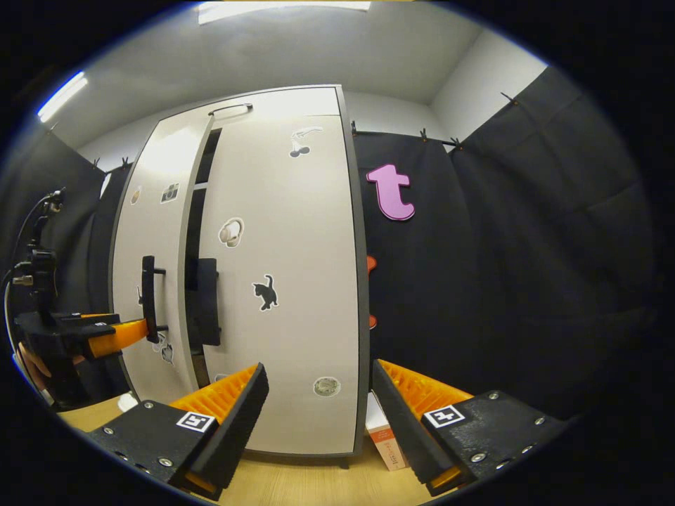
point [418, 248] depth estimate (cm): 77.5
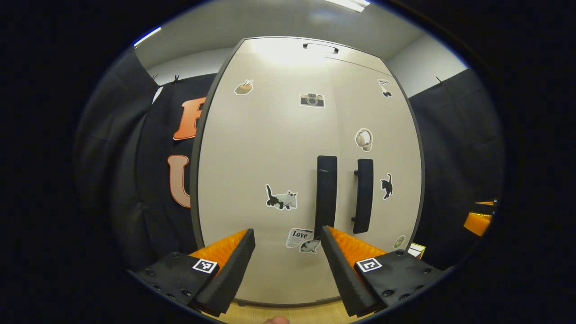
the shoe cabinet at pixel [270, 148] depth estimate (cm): 22.8
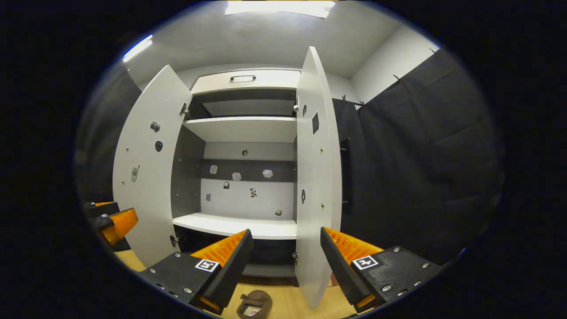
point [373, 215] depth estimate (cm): 79.3
